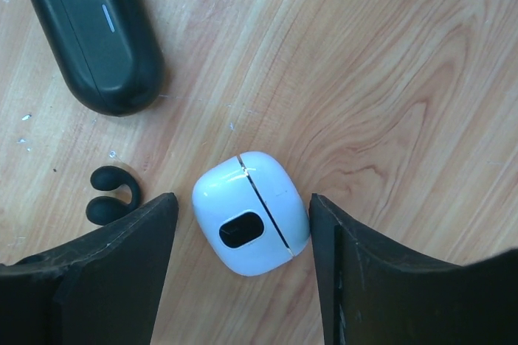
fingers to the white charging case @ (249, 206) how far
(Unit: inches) approx 0.8in
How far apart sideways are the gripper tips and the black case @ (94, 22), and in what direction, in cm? About 5.1cm left, I think.
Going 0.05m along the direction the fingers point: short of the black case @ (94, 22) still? No
